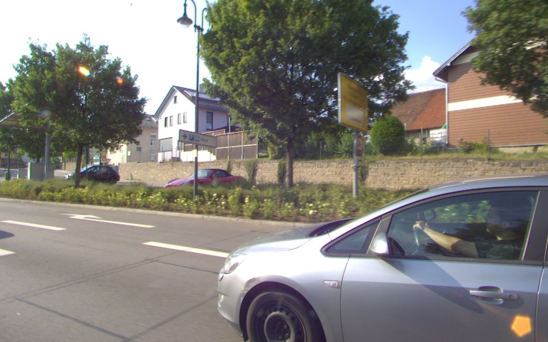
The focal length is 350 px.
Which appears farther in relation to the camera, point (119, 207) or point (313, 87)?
point (119, 207)

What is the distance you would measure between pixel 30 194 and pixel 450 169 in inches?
815

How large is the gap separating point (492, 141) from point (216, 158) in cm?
2449

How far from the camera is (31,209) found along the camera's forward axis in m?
12.9

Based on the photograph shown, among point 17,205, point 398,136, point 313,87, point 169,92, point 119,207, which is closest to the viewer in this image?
point 313,87

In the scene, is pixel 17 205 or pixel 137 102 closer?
pixel 17 205

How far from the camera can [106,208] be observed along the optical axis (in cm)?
1296

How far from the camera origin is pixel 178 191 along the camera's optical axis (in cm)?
1267

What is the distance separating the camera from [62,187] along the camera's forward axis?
16857 millimetres

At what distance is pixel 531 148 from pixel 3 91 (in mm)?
31723

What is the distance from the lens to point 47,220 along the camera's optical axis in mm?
10261

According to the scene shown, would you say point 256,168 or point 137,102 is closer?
point 137,102

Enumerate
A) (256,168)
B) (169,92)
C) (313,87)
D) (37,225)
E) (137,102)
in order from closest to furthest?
(37,225)
(313,87)
(137,102)
(256,168)
(169,92)

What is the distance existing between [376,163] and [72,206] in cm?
1535

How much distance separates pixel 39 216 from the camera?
11.1m

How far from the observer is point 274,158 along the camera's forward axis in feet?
92.8

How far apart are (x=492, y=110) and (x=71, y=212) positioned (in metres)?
20.7

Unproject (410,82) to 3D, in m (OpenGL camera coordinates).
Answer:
(4.51, 2.81, -11.76)

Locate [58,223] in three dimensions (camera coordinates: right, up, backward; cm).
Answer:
(-594, -140, -953)

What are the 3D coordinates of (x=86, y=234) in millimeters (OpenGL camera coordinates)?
(-4346, -1419, -8059)

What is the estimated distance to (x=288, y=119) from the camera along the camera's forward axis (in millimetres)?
11055

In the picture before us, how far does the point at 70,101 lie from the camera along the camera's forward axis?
15622 millimetres

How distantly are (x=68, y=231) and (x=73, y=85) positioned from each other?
9725mm
